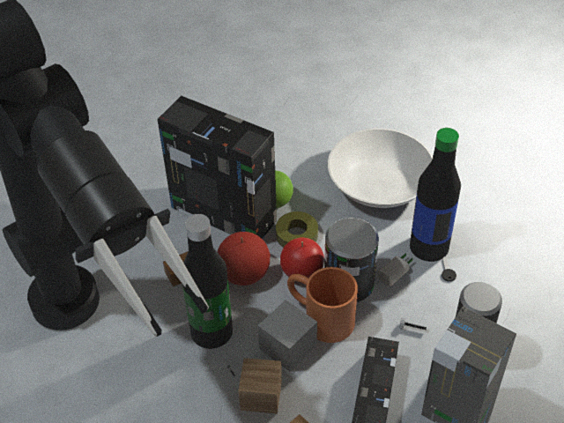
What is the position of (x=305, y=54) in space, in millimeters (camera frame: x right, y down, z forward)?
(44, -296, 1675)

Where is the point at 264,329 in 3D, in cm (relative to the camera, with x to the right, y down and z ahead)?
(-2.3, 15.7, 119.2)

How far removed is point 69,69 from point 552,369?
1.005m

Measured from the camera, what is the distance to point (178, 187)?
136.7 centimetres

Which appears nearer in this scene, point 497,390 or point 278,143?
point 497,390

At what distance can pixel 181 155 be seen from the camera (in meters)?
1.307

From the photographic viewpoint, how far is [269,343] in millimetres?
1205

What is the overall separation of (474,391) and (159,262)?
53.5 centimetres

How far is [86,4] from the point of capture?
1.793 metres

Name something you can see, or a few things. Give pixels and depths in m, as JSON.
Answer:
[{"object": "plug", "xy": [394, 270], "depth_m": 1.303}, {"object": "block", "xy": [287, 335], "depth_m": 1.185}]

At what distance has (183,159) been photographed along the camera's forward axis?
1.311m

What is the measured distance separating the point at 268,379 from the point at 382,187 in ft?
1.393

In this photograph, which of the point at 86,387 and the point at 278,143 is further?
the point at 278,143

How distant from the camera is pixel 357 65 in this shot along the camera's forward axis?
165.0cm

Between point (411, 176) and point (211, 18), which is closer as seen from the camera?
point (411, 176)

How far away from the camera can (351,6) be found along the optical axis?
5.822 feet

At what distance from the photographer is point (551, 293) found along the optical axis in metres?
1.294

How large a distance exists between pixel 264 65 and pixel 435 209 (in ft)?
1.784
